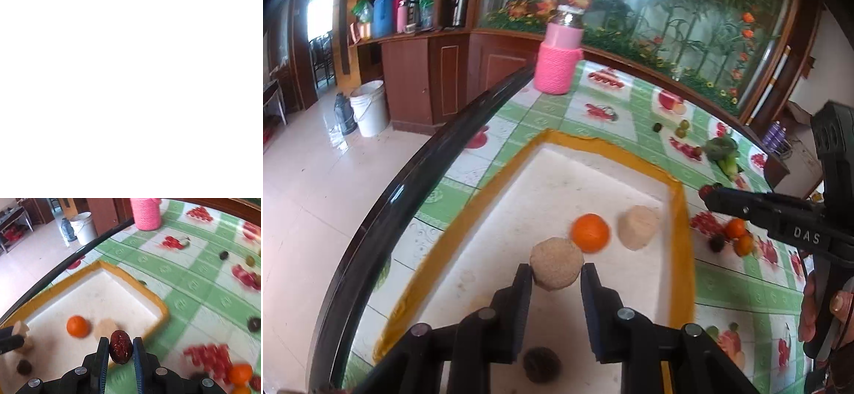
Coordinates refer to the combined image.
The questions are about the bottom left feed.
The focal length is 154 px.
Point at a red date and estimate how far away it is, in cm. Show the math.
Position in the image: (120, 350)
Edge pixels: (120, 329), (120, 364)
Size in the image = 364 − 329 = 35 px
Actual size ≈ 2.9 cm
Depth = focal length × actual size / size in the image = 154 × 2.9 / 35 = 12.8 cm
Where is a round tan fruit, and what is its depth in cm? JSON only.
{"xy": [22, 328], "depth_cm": 18.8}
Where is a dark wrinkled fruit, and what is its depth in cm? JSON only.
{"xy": [24, 366], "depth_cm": 20.0}
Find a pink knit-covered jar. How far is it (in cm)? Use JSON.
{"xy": [145, 207], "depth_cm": 34.0}
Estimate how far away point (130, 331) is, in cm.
22.7
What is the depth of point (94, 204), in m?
1.38
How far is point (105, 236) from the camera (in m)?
0.41
